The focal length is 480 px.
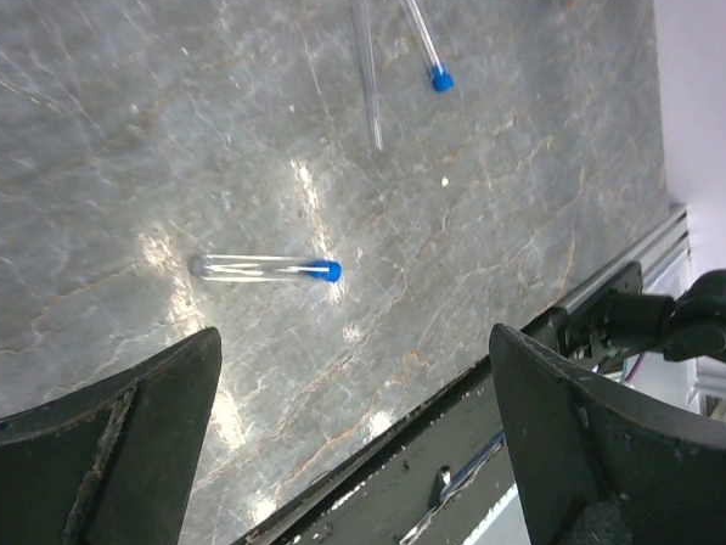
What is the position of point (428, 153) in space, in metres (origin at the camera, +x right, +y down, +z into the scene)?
(0.047, -0.086, 0.346)

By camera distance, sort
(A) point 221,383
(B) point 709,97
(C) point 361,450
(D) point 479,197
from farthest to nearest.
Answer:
(B) point 709,97, (D) point 479,197, (C) point 361,450, (A) point 221,383

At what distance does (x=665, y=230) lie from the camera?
2.172ft

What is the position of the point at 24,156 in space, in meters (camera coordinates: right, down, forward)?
(-0.137, -0.047, 0.191)

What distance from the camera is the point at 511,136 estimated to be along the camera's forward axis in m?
0.41

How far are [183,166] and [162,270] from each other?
0.05 m

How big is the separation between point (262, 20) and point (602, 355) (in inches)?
18.86

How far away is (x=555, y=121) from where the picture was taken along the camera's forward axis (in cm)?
45.9

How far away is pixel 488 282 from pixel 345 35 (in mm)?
219

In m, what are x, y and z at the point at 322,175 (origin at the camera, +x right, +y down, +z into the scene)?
(-0.024, -0.058, 0.287)

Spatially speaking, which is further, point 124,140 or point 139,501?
point 124,140

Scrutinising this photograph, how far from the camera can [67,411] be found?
8.3 centimetres

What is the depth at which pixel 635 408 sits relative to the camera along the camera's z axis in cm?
8.4

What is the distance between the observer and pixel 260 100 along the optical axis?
25.8 centimetres

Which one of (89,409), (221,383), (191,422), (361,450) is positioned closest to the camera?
(89,409)

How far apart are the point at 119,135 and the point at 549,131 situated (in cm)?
38.0

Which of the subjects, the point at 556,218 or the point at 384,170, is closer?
the point at 384,170

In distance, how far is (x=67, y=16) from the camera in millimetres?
199

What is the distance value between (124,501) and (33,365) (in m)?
0.14

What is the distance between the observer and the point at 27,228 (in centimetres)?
19.3

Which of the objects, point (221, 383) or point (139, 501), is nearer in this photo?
point (139, 501)

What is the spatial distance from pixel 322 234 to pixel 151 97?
0.12 m

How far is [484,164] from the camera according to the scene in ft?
1.28
